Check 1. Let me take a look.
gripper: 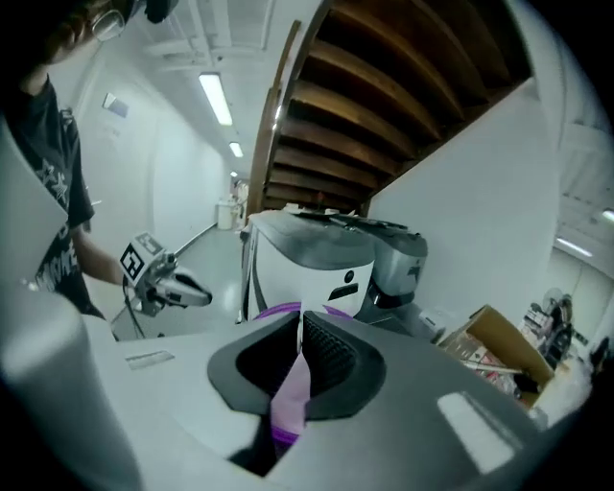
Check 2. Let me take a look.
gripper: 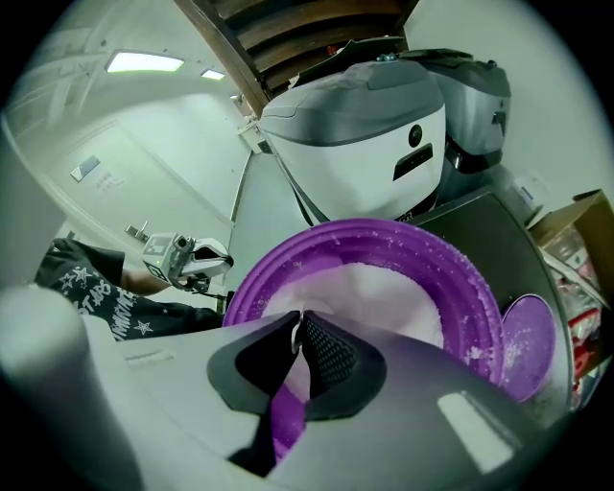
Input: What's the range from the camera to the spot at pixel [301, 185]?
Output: 0.44 m.
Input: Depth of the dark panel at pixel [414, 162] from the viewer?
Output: 0.28 m.
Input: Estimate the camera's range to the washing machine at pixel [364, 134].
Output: 0.22 m.
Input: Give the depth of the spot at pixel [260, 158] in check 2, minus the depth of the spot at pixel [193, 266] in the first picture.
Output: 1.38 m.
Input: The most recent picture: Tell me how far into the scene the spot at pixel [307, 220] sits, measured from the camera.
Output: 0.75 m.
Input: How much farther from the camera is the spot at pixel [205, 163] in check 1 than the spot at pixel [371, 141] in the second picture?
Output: 2.42 m.
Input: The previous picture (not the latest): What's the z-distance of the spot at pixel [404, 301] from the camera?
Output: 0.90 m.
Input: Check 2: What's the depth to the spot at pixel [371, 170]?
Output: 0.27 m.
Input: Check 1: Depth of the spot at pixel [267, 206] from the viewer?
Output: 1.73 m.
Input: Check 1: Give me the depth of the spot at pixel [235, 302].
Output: 1.49 m.
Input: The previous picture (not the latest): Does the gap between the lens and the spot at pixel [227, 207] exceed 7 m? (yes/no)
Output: No.
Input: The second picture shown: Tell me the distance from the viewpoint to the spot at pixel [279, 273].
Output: 0.11 m.
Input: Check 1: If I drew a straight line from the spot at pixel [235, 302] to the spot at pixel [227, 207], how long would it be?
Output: 3.31 m.
